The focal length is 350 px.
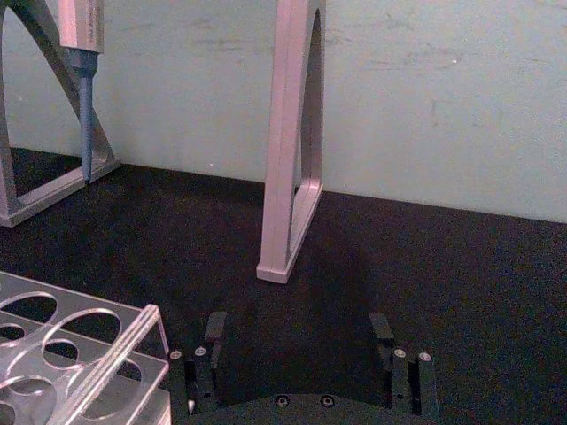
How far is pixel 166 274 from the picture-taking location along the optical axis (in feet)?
0.946

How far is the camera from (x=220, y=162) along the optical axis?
0.454 metres

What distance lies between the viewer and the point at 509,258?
0.310 meters

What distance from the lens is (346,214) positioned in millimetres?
373

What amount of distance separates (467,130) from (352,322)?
0.238 m

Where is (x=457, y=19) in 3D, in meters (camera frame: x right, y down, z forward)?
(0.158, -0.174, 0.310)

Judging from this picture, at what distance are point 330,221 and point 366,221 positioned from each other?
0.121ft

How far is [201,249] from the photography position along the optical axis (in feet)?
1.042

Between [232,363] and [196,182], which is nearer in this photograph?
[232,363]

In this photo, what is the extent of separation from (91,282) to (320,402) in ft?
0.791

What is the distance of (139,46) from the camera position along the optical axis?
40.5cm

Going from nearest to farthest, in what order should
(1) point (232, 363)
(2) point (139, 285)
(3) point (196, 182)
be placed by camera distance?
(1) point (232, 363)
(2) point (139, 285)
(3) point (196, 182)

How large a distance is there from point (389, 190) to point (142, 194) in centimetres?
28.8

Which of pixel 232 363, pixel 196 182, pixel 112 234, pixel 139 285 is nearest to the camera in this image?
pixel 232 363

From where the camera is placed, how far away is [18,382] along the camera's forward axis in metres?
0.137

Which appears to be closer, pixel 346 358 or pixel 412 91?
pixel 346 358

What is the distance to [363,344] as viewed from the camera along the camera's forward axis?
0.756ft

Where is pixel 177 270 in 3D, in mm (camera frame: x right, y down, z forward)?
(-87, 48, 292)

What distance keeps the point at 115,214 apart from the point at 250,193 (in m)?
0.148

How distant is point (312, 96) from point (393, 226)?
5.98 inches

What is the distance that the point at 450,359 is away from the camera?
220 millimetres

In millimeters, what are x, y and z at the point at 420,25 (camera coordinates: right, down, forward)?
(128, -174, 320)

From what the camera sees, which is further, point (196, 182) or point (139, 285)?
point (196, 182)
